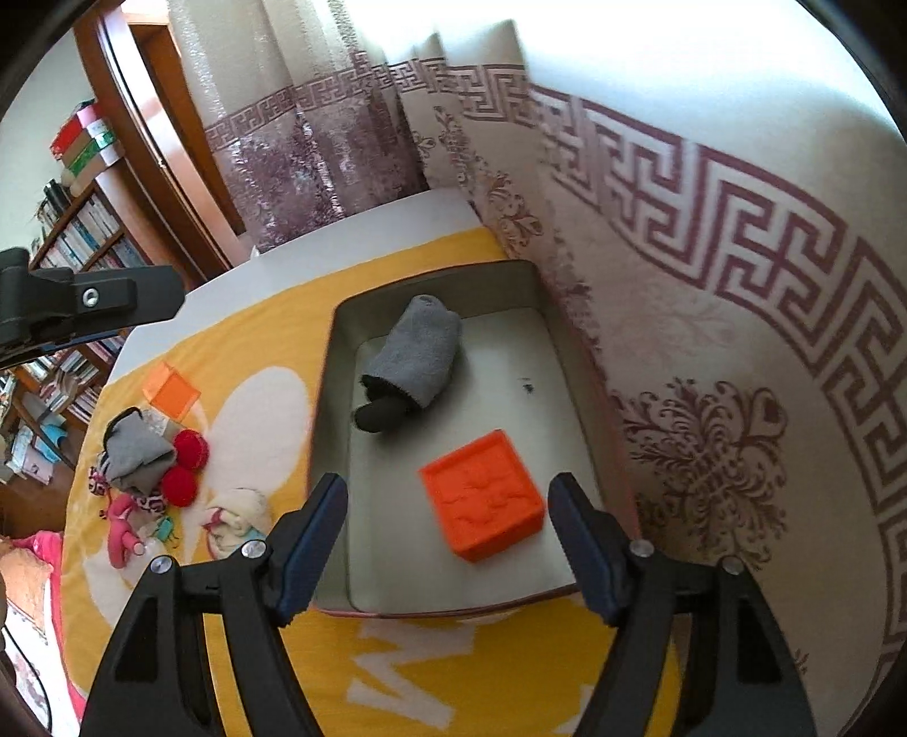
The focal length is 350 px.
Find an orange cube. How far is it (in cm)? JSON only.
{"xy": [486, 500], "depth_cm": 17.1}
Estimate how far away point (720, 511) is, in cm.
13.5
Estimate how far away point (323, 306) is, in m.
0.383
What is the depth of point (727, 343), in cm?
9.7
